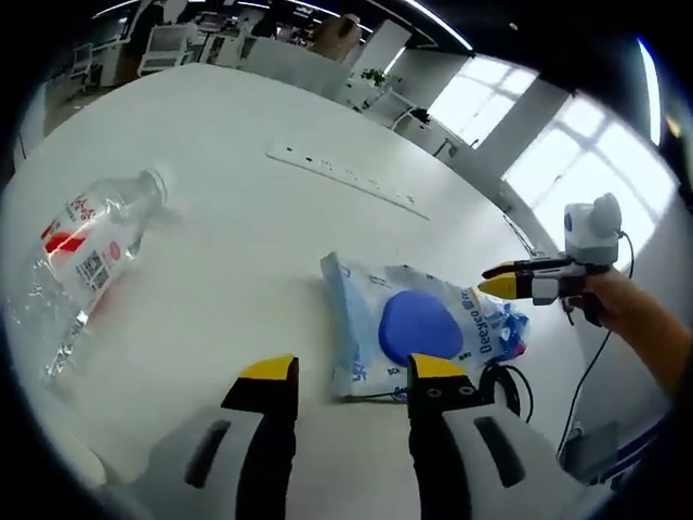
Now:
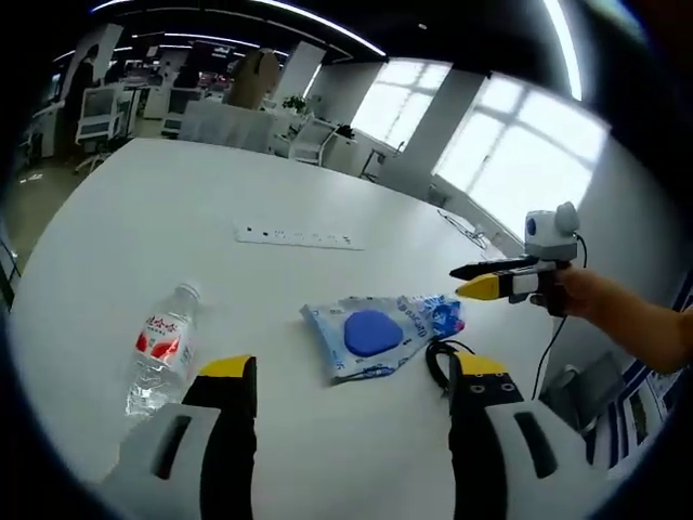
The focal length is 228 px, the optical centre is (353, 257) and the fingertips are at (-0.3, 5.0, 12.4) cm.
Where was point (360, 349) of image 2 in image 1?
[399, 351]
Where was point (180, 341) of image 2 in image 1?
[89, 238]
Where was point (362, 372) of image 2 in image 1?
[391, 392]
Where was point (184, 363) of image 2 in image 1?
[82, 276]
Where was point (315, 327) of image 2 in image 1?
[339, 296]
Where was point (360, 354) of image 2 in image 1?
[397, 360]
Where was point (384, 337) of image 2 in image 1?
[438, 341]
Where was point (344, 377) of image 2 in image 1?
[361, 397]
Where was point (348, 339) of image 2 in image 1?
[384, 330]
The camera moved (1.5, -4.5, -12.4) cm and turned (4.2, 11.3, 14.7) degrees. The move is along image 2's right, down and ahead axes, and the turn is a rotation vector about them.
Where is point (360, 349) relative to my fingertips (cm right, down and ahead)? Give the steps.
Match in image 1: (399, 351)
Lens distortion: too large to triangulate
Estimated depth ~ 29.2 cm
Right of the camera ~ 0.9 cm
Down from the camera ~ 12.5 cm
From the fingertips = (right, down, depth) - fingertips = (0.9, 12.5, 29.2) - (-0.3, 5.0, 12.4) = (1.2, 7.5, 16.8) cm
Between the fingers? no
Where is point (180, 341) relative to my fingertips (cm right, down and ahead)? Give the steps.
Match in image 1: (89, 238)
Lens distortion: too large to triangulate
Estimated depth ~ 14.9 cm
Right of the camera ~ -15.4 cm
Down from the camera ~ 7.5 cm
From the fingertips = (right, down, depth) - fingertips = (-15.4, 7.5, 14.9) - (-0.3, 5.0, 12.4) = (-15.1, 2.5, 2.5) cm
Between the fingers? no
